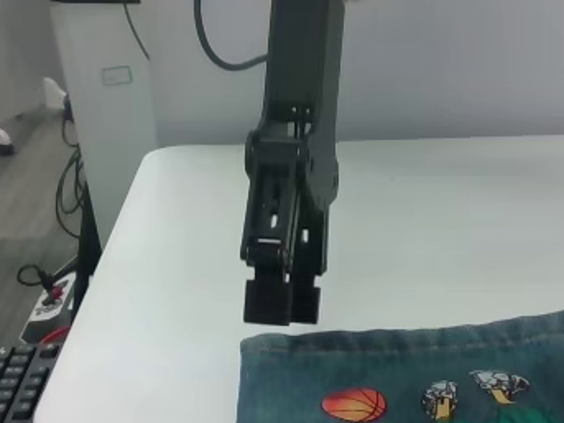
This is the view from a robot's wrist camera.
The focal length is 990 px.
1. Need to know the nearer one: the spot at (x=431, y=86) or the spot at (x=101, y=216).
the spot at (x=431, y=86)
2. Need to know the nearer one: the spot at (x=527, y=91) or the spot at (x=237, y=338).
the spot at (x=237, y=338)
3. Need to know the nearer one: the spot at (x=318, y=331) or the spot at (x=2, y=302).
the spot at (x=318, y=331)
